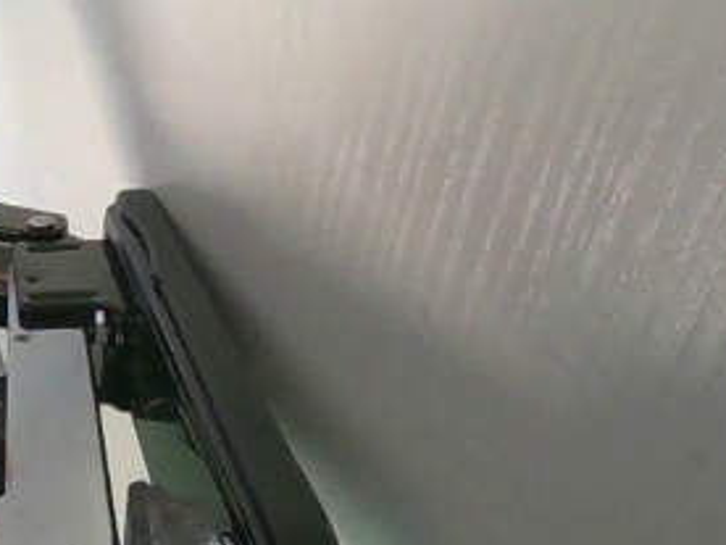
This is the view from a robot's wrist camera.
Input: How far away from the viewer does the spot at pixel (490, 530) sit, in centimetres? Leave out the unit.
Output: 12.9
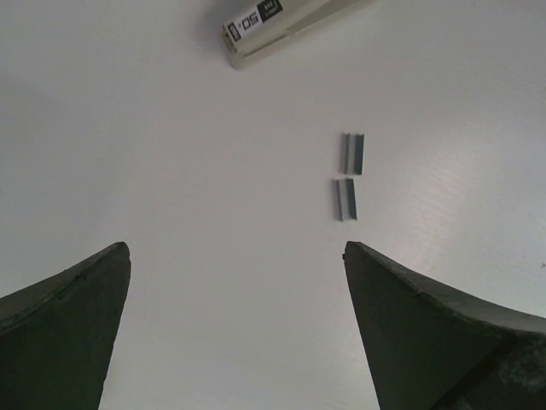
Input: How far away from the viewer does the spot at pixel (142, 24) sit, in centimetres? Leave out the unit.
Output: 28.6
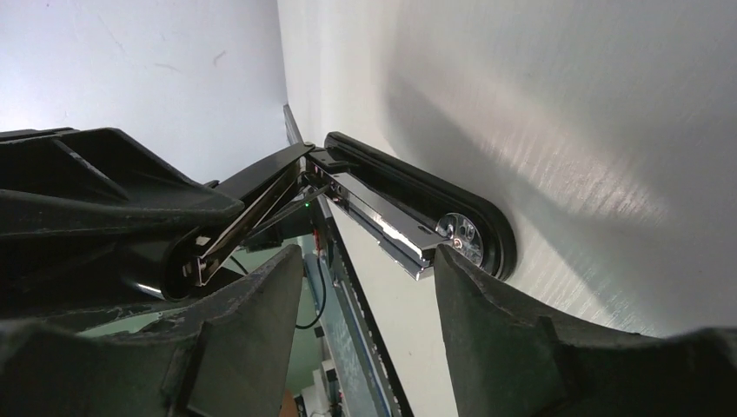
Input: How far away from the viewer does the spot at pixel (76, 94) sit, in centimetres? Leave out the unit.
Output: 67.3
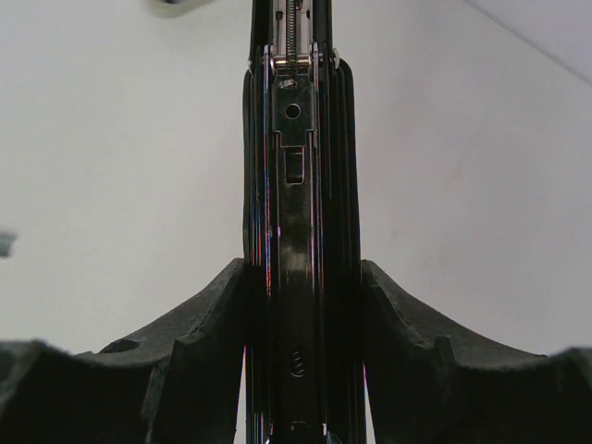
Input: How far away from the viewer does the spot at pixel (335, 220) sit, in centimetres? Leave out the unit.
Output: 12.5
